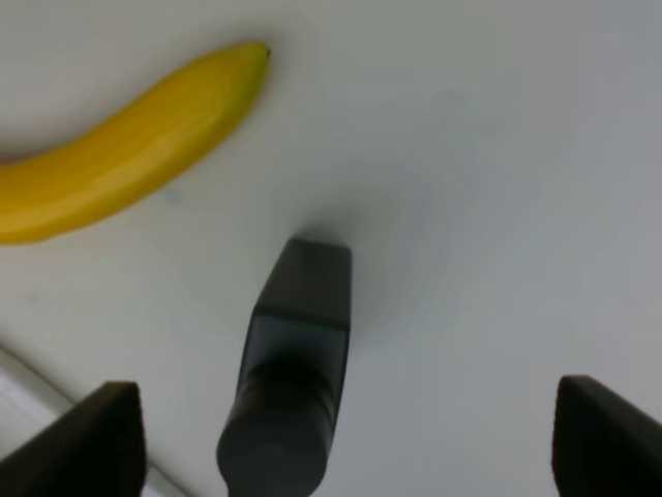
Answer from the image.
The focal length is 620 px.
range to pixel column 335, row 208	30 cm
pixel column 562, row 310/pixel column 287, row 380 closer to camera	Pixel column 287, row 380
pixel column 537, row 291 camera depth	31 cm
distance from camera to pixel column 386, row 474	33 cm
